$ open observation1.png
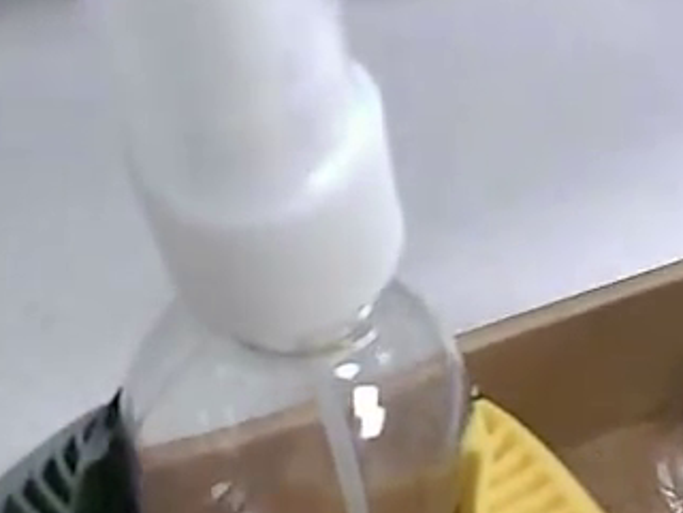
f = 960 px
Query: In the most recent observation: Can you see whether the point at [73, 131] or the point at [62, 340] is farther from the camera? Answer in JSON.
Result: {"answer": "point at [73, 131]"}
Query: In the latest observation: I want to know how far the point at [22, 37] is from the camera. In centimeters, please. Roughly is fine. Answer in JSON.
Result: {"answer_cm": 33}
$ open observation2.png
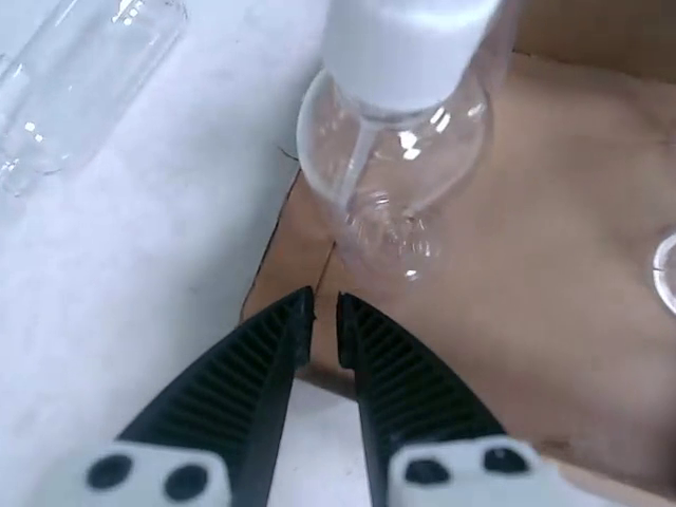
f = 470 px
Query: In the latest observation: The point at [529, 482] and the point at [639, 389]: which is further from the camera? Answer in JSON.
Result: {"answer": "point at [639, 389]"}
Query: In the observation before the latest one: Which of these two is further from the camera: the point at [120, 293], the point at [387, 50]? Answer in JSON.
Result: {"answer": "point at [387, 50]"}
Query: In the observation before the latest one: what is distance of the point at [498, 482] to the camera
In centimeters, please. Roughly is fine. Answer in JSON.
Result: {"answer_cm": 11}
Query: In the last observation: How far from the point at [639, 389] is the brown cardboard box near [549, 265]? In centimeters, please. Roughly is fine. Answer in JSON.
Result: {"answer_cm": 5}
